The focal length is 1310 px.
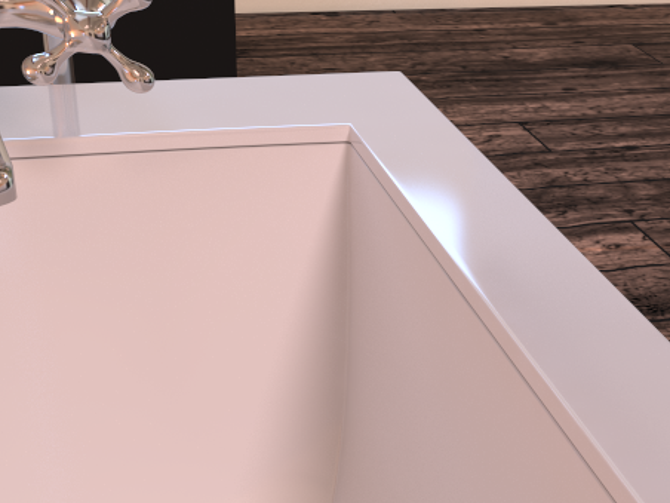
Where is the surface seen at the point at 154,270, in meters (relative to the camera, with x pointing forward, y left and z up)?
(1.10, 0.15, -0.02)

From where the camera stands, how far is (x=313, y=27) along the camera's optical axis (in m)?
3.94

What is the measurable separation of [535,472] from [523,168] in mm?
2207

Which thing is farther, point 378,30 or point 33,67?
point 378,30

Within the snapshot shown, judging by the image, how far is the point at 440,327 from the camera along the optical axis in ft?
2.93

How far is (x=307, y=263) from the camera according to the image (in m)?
1.13

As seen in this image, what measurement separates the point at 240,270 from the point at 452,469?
1.00ft

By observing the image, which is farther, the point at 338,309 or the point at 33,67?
the point at 338,309

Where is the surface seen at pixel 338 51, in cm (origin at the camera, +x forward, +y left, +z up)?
(372, -1, 55)

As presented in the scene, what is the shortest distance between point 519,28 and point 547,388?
3406mm

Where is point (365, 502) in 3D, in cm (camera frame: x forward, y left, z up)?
(110, -3, -21)

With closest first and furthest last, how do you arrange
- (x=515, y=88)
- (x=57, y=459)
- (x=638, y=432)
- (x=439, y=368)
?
(x=638, y=432) < (x=439, y=368) < (x=57, y=459) < (x=515, y=88)

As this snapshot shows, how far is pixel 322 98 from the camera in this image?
1.16 metres

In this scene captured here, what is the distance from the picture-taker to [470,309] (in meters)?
0.83

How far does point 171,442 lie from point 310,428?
0.12m

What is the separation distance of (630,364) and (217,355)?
48cm

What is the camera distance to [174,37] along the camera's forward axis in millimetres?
2892

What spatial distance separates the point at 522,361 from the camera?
29.4 inches

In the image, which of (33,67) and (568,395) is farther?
(33,67)

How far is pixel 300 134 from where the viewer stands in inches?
43.1

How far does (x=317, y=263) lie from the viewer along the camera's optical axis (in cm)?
113

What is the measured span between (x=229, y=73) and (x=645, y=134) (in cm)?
100

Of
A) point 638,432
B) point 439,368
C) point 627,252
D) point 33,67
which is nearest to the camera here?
point 638,432
